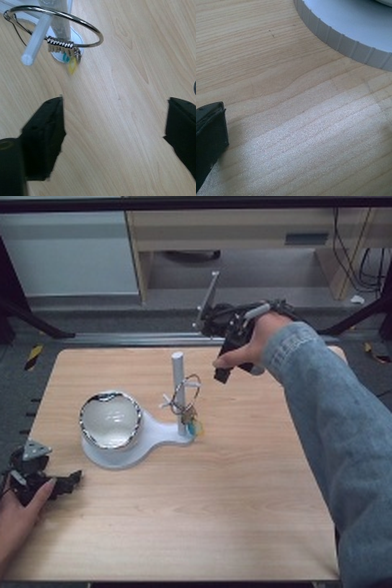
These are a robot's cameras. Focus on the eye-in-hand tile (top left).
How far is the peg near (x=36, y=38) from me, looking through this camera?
Close to 11.0 cm.

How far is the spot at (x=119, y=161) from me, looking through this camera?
Close to 34.6 cm.

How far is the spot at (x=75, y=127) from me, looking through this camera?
Close to 33.0 cm.

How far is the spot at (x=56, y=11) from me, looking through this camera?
Close to 12.3 cm.

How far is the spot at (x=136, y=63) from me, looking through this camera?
Close to 33.2 cm.

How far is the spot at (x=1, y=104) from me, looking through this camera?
Close to 31.0 cm.

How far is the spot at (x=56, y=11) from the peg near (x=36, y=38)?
Just about 2.8 cm.

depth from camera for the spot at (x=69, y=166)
33.5 cm.

